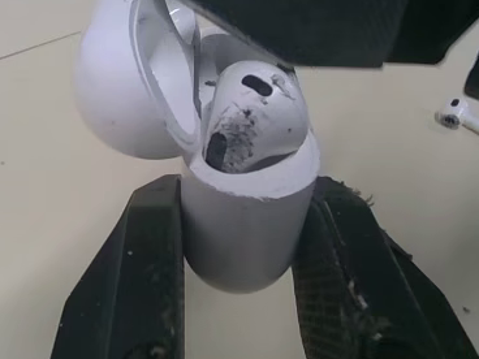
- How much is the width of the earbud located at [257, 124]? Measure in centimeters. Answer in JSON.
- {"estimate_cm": 1.4}
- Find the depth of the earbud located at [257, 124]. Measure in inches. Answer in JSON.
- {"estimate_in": 2.7}
